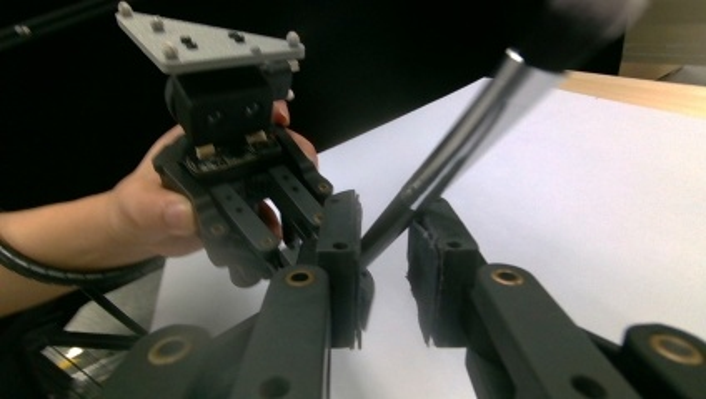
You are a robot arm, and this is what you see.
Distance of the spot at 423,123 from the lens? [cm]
Roughly 48.8 cm.
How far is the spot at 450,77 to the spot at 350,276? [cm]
Roughly 132.1 cm.
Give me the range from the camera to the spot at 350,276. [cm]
Roughly 7.9 cm.
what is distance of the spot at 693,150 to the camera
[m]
Roughly 0.278 m.
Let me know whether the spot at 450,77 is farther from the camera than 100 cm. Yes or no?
Yes.
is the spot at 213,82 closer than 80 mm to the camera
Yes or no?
No.
